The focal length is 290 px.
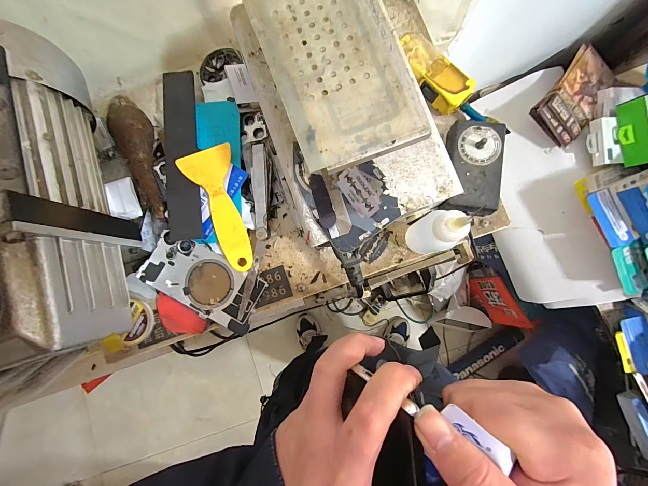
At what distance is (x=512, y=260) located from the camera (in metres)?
0.813

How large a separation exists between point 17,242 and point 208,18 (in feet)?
1.104

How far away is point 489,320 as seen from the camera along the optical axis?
1.121m

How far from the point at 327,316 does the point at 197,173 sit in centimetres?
105.2

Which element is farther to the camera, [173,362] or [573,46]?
[173,362]

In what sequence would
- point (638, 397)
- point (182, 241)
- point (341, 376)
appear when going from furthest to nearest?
point (638, 397) → point (182, 241) → point (341, 376)

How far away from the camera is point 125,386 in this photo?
1.389 m

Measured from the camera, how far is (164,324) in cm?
31.9

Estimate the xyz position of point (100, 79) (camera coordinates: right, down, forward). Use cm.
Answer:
(-31.4, -23.0, 40.8)

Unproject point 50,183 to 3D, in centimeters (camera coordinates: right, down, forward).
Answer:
(-21.7, -4.8, 23.1)

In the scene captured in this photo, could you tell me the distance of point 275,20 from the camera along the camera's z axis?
8.20 inches

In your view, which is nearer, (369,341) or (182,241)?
(369,341)

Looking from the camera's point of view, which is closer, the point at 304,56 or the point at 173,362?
the point at 304,56

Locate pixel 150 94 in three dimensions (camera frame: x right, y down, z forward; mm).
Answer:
(-214, -183, 357)

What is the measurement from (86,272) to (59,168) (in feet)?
0.298

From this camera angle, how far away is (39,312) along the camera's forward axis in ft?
0.634

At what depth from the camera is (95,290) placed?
23.4 centimetres

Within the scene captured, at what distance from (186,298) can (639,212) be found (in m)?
0.864

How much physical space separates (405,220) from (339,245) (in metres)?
0.113

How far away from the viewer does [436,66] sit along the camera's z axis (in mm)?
304

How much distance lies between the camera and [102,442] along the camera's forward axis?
4.387 ft

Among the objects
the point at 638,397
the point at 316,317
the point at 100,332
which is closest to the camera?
the point at 100,332

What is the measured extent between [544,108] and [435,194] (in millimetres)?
653
